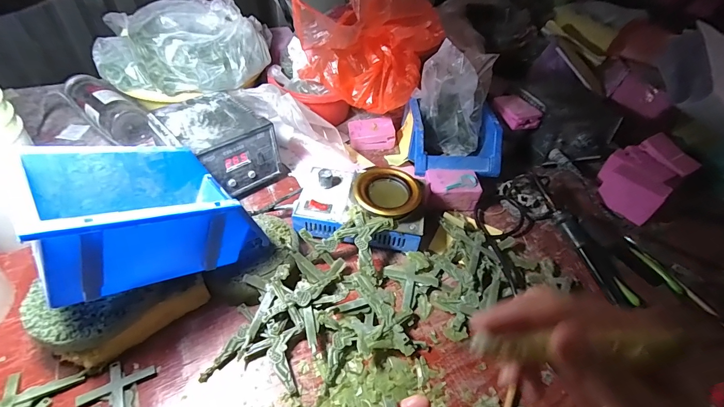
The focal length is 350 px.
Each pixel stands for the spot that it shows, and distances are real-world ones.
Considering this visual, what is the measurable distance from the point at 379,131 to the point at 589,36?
582 millimetres

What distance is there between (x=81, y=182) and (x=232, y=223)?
14.0 centimetres

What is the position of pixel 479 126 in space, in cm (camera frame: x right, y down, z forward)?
(17.4, -11.4, 52.1)

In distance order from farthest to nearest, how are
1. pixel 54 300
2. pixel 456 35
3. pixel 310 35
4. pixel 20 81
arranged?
pixel 20 81 > pixel 456 35 > pixel 310 35 > pixel 54 300

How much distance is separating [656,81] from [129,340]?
0.813 metres

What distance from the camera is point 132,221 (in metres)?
0.252

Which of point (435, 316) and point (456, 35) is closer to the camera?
point (435, 316)

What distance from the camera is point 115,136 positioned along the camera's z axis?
0.506m

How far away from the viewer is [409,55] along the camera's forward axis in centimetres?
53.4

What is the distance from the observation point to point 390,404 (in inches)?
8.81

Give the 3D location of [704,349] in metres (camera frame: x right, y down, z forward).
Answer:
(0.355, 0.152, 0.366)

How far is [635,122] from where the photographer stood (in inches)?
22.67

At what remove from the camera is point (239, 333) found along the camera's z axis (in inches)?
13.24

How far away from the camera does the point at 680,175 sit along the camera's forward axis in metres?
0.492

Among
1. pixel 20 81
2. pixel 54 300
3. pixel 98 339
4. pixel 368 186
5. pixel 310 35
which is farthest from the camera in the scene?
pixel 20 81

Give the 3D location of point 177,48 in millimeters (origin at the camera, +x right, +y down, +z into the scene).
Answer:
(-242, -203, 461)

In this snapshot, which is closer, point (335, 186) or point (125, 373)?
point (125, 373)

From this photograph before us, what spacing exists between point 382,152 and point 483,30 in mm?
342

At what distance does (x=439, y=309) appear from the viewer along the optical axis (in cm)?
37.5

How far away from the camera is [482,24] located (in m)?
0.682

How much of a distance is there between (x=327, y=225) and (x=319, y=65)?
0.818ft

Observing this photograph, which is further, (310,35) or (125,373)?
(310,35)

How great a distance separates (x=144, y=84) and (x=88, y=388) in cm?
38.7
